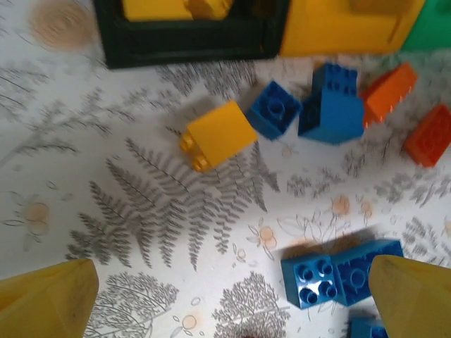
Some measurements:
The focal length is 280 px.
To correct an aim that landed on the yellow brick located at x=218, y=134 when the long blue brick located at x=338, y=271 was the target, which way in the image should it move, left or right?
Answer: Right
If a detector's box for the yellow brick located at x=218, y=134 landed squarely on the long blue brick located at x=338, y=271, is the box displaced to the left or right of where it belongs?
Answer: Right
